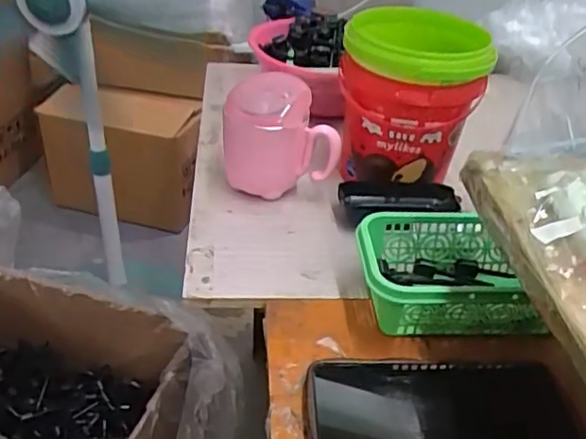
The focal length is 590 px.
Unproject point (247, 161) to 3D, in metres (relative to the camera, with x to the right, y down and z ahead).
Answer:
(-0.044, -0.056, 0.568)

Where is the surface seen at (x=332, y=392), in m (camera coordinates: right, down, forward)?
(0.025, 0.110, 0.376)

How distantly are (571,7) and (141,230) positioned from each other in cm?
126.4

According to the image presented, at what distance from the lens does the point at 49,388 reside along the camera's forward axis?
0.842 m

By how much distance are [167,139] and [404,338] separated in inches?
48.51

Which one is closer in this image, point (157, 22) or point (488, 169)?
point (488, 169)

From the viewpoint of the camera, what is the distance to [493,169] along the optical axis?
37.2cm

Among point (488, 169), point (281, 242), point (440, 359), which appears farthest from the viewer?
point (281, 242)

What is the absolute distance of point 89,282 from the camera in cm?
91.6

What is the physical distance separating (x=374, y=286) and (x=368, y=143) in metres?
0.187

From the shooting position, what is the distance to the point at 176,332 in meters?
0.808

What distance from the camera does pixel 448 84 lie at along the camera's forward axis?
1.645ft

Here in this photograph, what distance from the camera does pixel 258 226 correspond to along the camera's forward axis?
540mm

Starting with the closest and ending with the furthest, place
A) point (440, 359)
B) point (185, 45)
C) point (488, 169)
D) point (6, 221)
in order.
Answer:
1. point (488, 169)
2. point (440, 359)
3. point (6, 221)
4. point (185, 45)

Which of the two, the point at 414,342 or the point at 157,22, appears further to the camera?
the point at 157,22

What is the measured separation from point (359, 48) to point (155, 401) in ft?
1.493

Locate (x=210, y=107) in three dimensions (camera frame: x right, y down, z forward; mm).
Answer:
(-103, -140, 742)

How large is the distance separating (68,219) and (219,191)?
49.21 inches

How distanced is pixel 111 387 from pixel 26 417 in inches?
4.70

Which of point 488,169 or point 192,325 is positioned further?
point 192,325

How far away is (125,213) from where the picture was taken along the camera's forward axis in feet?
5.653

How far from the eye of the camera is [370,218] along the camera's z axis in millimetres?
456

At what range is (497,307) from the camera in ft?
1.363
